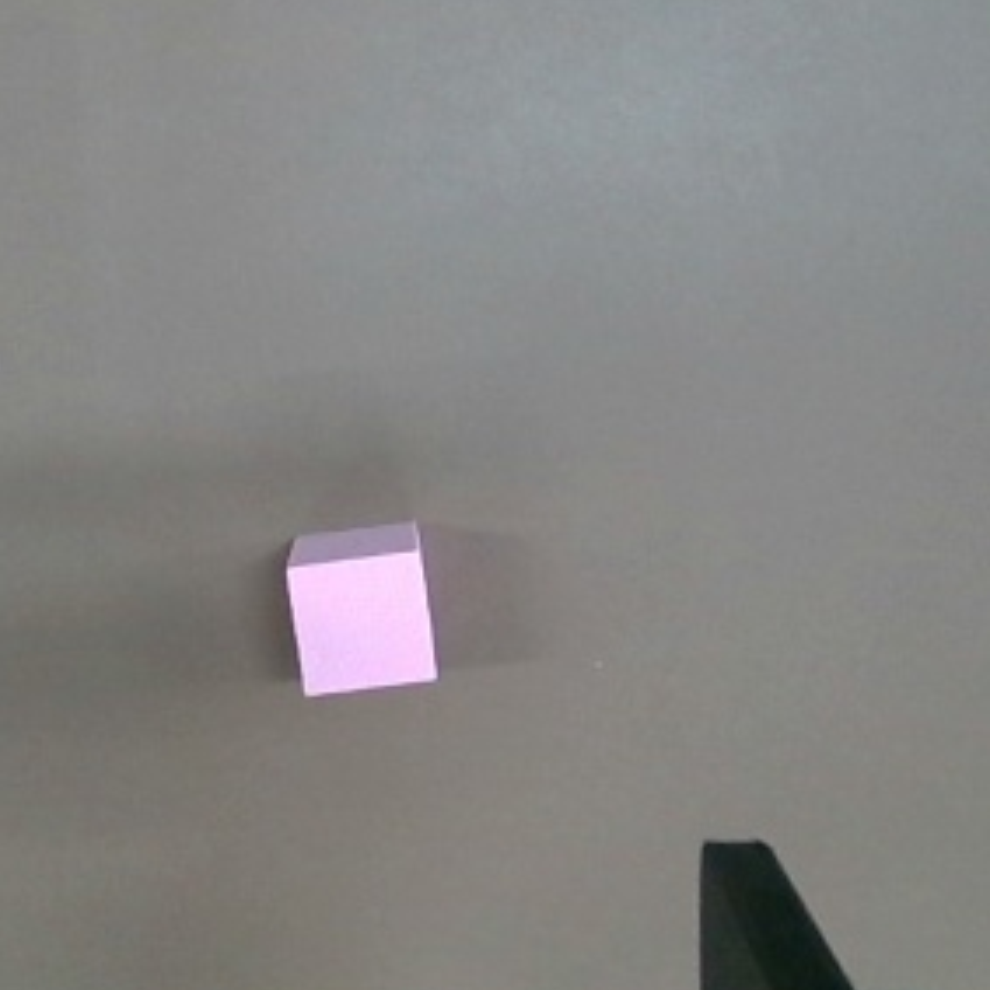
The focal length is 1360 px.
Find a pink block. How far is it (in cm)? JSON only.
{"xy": [358, 578], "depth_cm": 60.5}
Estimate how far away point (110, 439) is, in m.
0.657
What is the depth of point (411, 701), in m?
0.668
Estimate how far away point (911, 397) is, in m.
0.647
